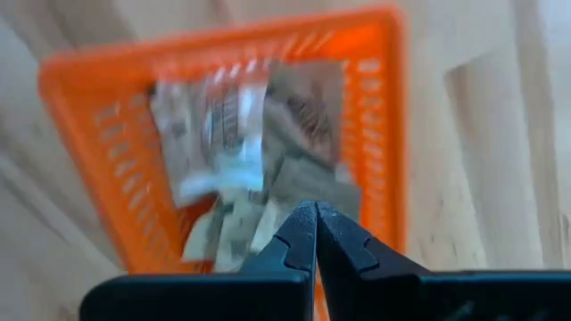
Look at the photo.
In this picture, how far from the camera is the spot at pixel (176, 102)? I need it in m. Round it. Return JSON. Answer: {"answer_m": 0.14}
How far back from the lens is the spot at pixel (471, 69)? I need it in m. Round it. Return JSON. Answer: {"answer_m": 0.16}
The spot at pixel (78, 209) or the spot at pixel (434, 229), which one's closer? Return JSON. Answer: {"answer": "spot at pixel (78, 209)"}
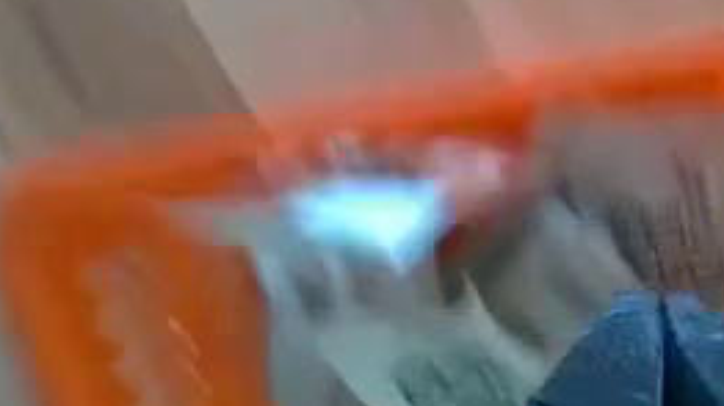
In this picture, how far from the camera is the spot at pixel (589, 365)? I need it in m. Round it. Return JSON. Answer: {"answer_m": 0.08}
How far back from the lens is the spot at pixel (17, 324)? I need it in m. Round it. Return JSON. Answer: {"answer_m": 0.19}
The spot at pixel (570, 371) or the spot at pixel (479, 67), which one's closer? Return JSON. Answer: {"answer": "spot at pixel (570, 371)"}
